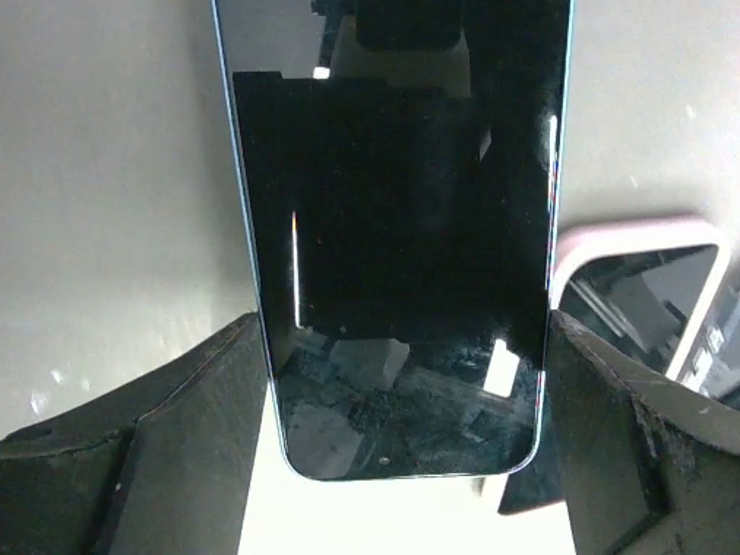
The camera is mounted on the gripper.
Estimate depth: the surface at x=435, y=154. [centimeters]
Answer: Maybe 12 cm.
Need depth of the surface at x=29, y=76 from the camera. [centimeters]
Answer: Estimated at 12 cm.
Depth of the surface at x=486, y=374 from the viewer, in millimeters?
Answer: 142 mm.
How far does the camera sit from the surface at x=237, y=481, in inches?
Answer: About 5 in.
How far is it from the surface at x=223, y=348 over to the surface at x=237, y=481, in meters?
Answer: ~0.03 m
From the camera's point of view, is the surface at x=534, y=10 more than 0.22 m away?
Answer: no
